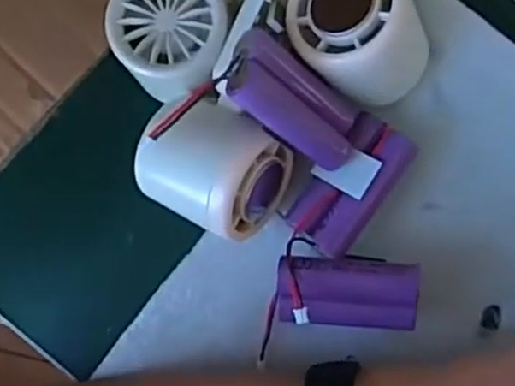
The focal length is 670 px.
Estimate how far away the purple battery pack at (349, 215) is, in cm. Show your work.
Edge pixels: (393, 128), (308, 244)
Physical size ≈ 6.9 cm
Size in pixels = √((393 - 308)² + (244 - 128)²) = 144 px
Depth = focal length × physical size / size in pixels = 670 × 6.9 / 144 = 32.1 cm
